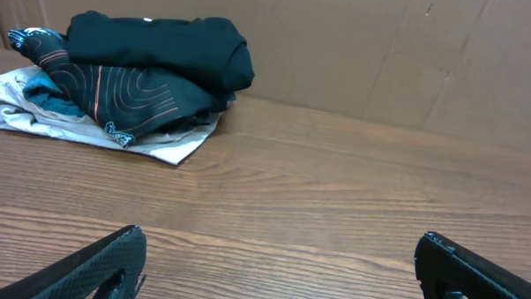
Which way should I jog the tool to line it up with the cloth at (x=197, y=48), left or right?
left
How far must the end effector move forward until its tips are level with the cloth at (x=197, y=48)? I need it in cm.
32.9 centimeters
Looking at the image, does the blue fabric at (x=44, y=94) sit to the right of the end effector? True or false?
false
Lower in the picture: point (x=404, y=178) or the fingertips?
the fingertips
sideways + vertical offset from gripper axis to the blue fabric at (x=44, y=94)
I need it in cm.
29.2 centimeters left, then 3.0 centimeters down
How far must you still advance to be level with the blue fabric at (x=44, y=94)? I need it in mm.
265 millimeters
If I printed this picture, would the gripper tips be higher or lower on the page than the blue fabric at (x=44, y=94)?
lower
